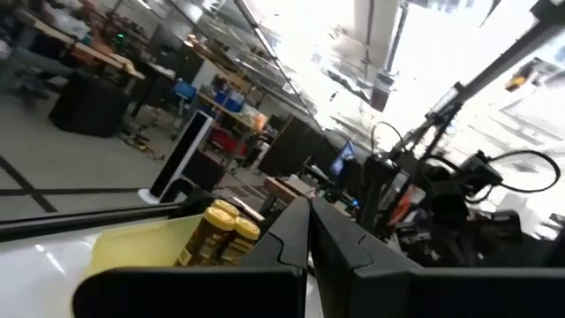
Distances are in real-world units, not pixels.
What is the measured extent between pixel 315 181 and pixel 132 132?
107.60 inches

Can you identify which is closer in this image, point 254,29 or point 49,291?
point 49,291

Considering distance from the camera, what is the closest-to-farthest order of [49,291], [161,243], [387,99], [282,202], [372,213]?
[49,291]
[161,243]
[372,213]
[282,202]
[387,99]

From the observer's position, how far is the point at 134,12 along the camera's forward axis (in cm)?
384.8

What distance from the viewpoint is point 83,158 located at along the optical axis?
2594 millimetres

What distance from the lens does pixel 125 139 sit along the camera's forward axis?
144.70 inches

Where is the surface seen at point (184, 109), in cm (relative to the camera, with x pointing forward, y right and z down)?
(476.7, -167.9, -86.6)

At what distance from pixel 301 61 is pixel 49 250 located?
4.90 m

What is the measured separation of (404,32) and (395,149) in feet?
9.59

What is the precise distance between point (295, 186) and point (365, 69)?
3.21 metres

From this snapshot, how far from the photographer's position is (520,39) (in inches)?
57.20

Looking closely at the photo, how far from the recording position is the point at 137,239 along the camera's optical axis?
37.8 cm

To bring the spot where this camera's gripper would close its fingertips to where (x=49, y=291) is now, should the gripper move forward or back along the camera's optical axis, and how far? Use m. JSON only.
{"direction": "forward", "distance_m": 0.187}

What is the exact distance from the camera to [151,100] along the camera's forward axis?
14.600 feet

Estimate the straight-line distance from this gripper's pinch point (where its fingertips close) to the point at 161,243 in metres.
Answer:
0.39

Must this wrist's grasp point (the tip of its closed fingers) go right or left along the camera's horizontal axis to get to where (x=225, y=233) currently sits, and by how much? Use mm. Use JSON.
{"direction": "left", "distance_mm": 100}

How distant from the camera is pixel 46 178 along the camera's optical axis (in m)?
2.00

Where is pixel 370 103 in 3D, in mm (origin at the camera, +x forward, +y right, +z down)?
(4811, 1443, -977)

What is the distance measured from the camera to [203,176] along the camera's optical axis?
11.863ft

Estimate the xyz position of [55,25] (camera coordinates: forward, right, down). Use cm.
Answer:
(267.3, -216.7, -129.0)

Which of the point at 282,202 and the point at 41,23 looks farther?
the point at 41,23

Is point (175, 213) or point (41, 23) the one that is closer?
point (175, 213)

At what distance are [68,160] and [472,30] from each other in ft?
11.84

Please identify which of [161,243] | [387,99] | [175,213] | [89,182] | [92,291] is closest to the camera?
[92,291]

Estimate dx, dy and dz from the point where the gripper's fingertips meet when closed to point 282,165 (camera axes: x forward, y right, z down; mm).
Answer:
(4674, -53, 44)

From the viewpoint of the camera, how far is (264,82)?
4.94 m

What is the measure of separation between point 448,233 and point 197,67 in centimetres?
489.4
